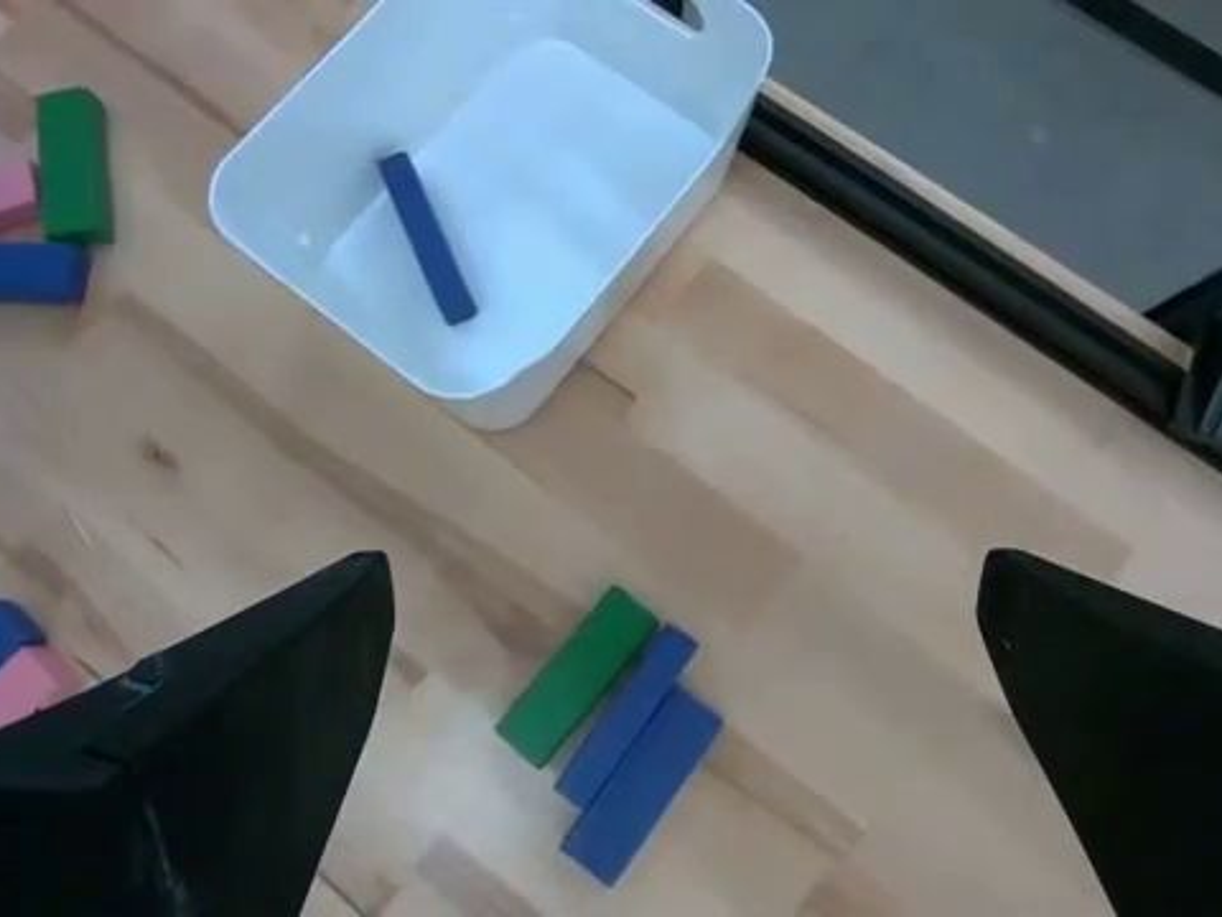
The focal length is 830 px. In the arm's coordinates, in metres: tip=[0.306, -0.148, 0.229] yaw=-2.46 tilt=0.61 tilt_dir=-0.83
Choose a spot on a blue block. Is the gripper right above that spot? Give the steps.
Blue block: at (673, 648)
Going straight down, the gripper lands at: (679, 640)
Error right in the image ≈ -0.003 m
Error up in the image ≈ -0.003 m
Image right, in the arm's axes = (cos(yaw), sin(yaw)) = (cos(-2.46), sin(-2.46)) = (-0.777, -0.630)
Image up, in the arm's axes = (-sin(yaw), cos(yaw)) = (0.630, -0.777)
Move = error right × image right + error up × image up = -0.003 × (-0.777, -0.630) + (-0.003) × (0.630, -0.777) = (0.000, 0.004) m
Target = tip + move = (0.306, -0.148) + (0.000, 0.004) = (0.306, -0.144) m
Distance to move = √(0.000² + 0.004²) = 0.004 m
Lined up (within 0.02 m)? 0.004 < 0.02, so yes
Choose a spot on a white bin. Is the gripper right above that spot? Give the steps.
White bin: at (561, 105)
Going straight down, the gripper lands at: (679, 640)
Error right in the image ≈ -0.052 m
Error up in the image ≈ 0.249 m
Image right, in the arm's axes = (cos(yaw), sin(yaw)) = (cos(-2.46), sin(-2.46)) = (-0.777, -0.630)
Image up, in the arm's axes = (-sin(yaw), cos(yaw)) = (0.630, -0.777)
Move = error right × image right + error up × image up = -0.052 × (-0.777, -0.630) + 0.249 × (0.630, -0.777) = (0.197, -0.161) m
Target = tip + move = (0.306, -0.148) + (0.197, -0.161) = (0.503, -0.309) m
Distance to move = √(0.197² + (-0.161)²) = 0.254 m
Lined up (within 0.02 m)? 0.254 ≥ 0.02, so no
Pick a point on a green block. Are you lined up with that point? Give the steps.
Green block: at (561, 696)
Going straight down, the gripper lands at: (679, 640)
Error right in the image ≈ -0.046 m
Error up in the image ≈ -0.020 m
Image right, in the arm's axes = (cos(yaw), sin(yaw)) = (cos(-2.46), sin(-2.46)) = (-0.777, -0.630)
Image up, in the arm's axes = (-sin(yaw), cos(yaw)) = (0.630, -0.777)
Move = error right × image right + error up × image up = -0.046 × (-0.777, -0.630) + (-0.020) × (0.630, -0.777) = (0.023, 0.045) m
Target = tip + move = (0.306, -0.148) + (0.023, 0.045) = (0.329, -0.103) m
Distance to move = √(0.023² + 0.045²) = 0.051 m
Lined up (within 0.02 m)? 0.051 ≥ 0.02, so no
